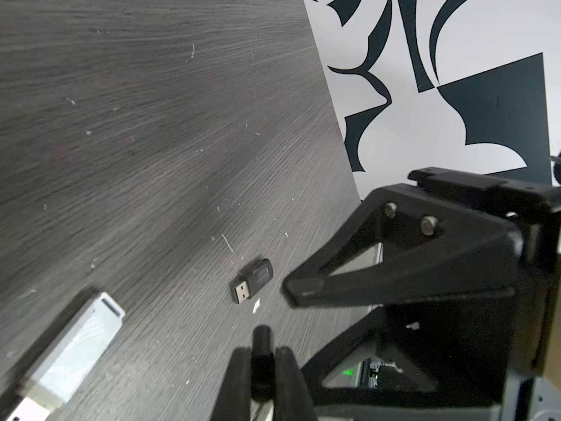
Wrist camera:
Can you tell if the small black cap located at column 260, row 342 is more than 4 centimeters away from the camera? yes
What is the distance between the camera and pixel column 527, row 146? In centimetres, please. 51.6
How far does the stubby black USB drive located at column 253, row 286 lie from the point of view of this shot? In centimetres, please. 22.9
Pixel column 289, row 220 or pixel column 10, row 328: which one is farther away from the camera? pixel column 289, row 220
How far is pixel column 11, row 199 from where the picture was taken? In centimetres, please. 10.5
